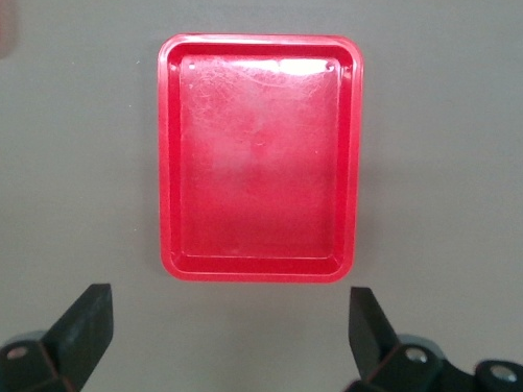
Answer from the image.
1. wrist camera: gripper needs up or down to point at the red tray located at (260, 111)?
Up
2. Looking down the gripper's axis, how far ahead of the tips is the red tray located at (260, 111)? Write numbers in words.
Four hundred one millimetres
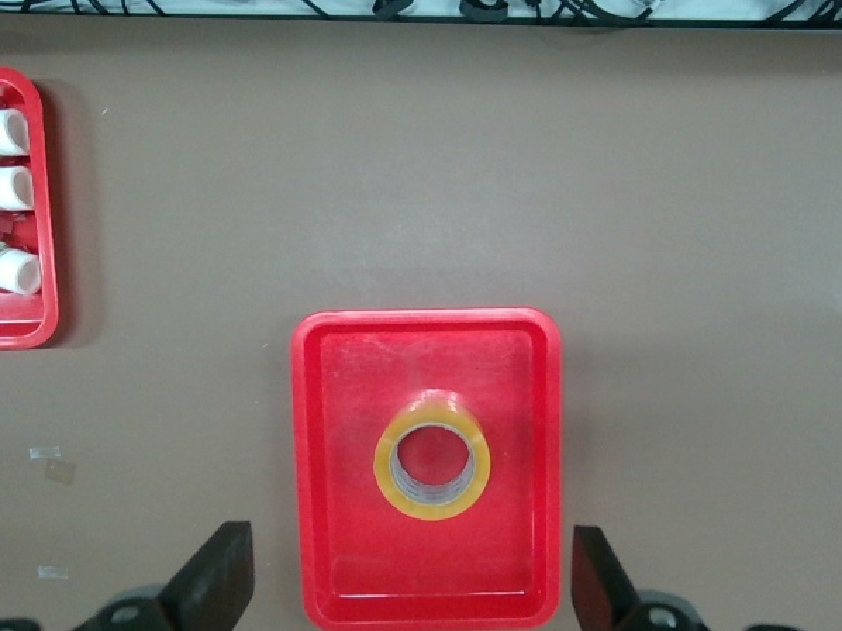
3. Looking down the gripper's axis, how far ahead of the tips is the tape located at (424, 500)? Write numbers in words.
Three hundred fifty-six millimetres
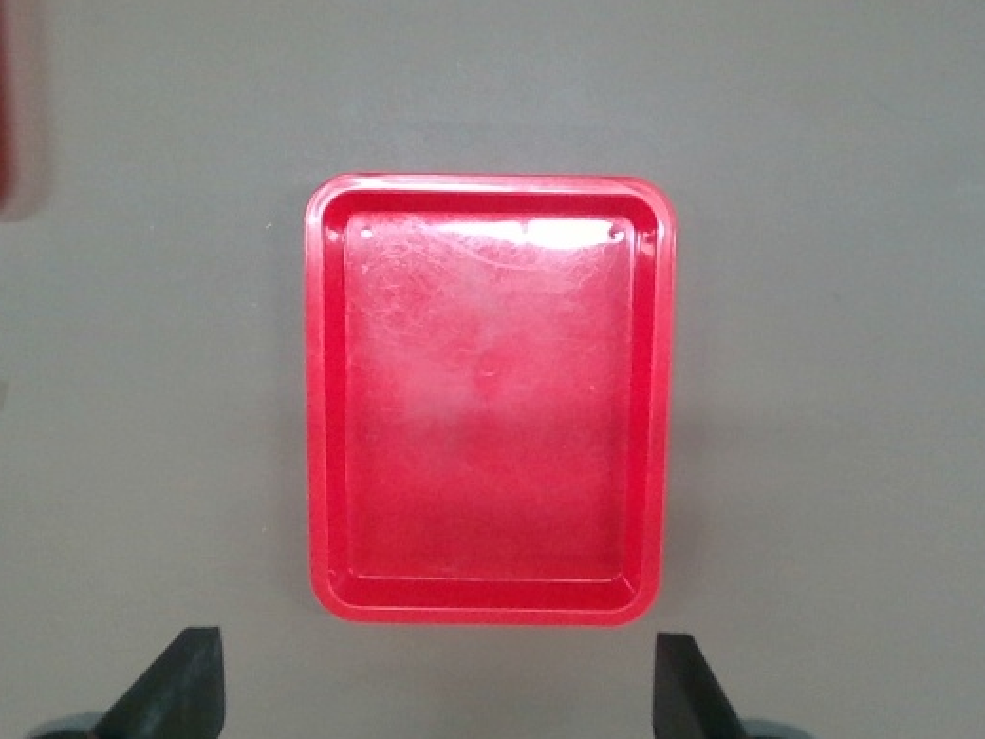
4. Looking down the gripper's axis, how far ahead of the tips is the red tray located at (486, 316)? Write numbers in words.
Four hundred three millimetres
